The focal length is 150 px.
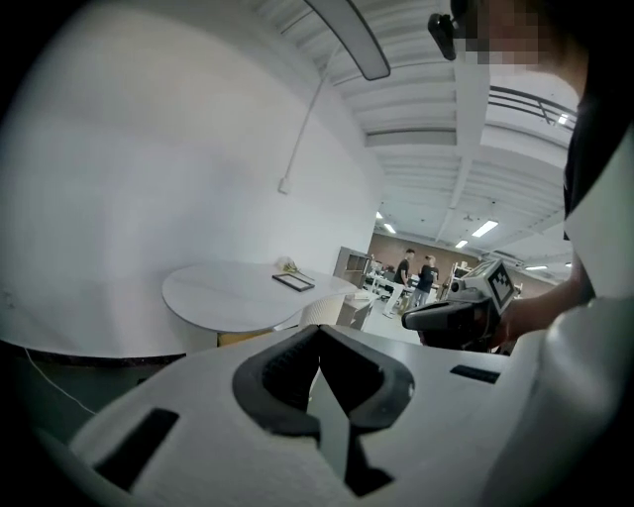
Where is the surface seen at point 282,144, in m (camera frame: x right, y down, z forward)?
(-0.251, -0.763, 0.905)

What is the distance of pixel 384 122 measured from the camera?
139.5 centimetres

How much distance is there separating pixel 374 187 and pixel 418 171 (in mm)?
865

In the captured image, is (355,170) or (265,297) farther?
(355,170)

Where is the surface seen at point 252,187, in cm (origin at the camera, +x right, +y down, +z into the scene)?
(-41.5, -40.3, 84.7)

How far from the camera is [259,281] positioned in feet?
2.373

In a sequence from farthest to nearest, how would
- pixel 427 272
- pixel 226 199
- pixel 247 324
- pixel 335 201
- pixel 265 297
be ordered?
pixel 427 272 > pixel 335 201 > pixel 226 199 > pixel 265 297 > pixel 247 324

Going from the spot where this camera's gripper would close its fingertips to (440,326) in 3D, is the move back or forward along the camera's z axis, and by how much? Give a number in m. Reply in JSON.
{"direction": "forward", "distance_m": 0.047}

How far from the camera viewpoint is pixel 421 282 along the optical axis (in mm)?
3250

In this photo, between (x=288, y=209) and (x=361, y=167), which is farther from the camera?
(x=361, y=167)

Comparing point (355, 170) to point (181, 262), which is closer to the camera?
point (181, 262)

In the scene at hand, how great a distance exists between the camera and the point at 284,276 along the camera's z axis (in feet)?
2.908

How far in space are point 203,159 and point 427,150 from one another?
8.236 ft

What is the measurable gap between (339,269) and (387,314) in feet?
8.659

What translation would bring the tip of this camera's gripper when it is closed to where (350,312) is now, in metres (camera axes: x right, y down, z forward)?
(0.361, 0.653, 1.538)

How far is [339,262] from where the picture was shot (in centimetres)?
187.6

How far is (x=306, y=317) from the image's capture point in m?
1.098

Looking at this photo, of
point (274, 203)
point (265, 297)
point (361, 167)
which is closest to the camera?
point (265, 297)

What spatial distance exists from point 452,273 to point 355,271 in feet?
17.662

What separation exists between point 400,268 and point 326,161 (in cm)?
321.5

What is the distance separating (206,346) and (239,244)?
63.1 centimetres

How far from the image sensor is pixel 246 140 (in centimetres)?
71.6

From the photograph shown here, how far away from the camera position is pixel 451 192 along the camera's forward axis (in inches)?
87.03

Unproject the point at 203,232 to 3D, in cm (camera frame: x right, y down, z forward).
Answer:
(-63.1, -10.9, 69.9)

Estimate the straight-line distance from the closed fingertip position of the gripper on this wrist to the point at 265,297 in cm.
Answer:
53.8

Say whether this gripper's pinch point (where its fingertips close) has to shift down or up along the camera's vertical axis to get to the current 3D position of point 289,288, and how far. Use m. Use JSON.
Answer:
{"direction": "down", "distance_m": 0.138}

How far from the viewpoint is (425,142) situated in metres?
1.270
